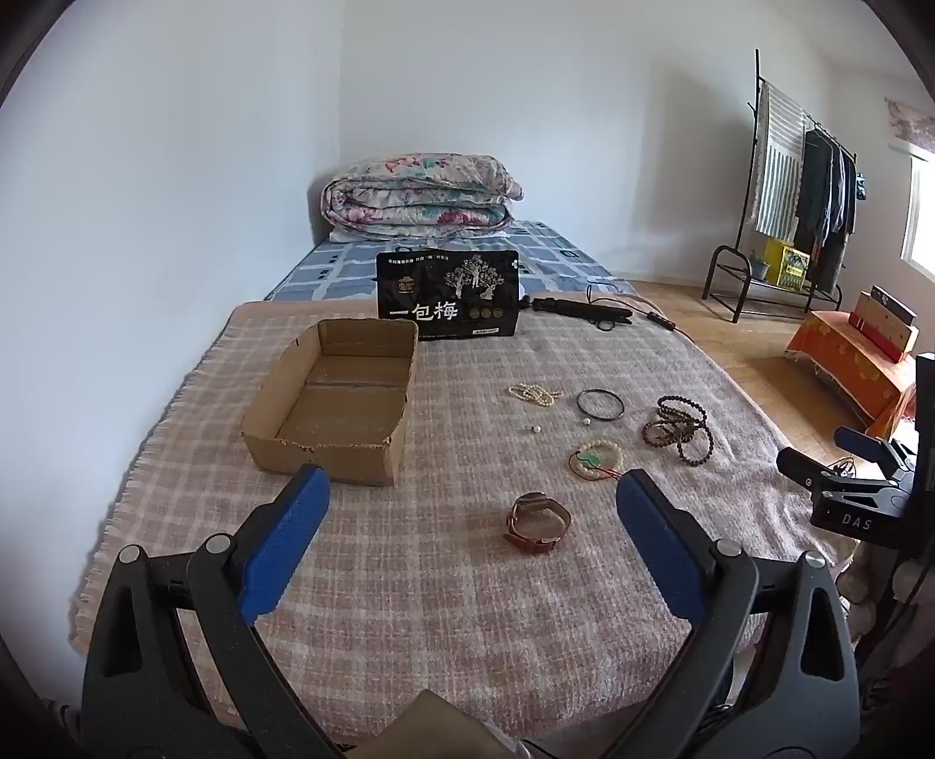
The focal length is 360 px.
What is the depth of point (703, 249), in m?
1.916
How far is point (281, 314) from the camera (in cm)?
67.1
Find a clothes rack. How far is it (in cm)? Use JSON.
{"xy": [741, 278], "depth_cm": 154.2}
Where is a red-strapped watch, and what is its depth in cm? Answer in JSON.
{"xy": [527, 504], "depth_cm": 32.3}
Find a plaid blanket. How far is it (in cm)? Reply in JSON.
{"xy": [407, 594], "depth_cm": 25.8}
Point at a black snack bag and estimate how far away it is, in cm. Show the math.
Position in the image: (456, 293)
Edges: (377, 293), (518, 293)
Size in pixels = 518 - 377 = 141 px
Actual size ≈ 23.6 cm
Distance = focal length × actual size / size in pixels = 360 × 23.6 / 141 = 60.3 cm
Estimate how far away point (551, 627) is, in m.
0.232
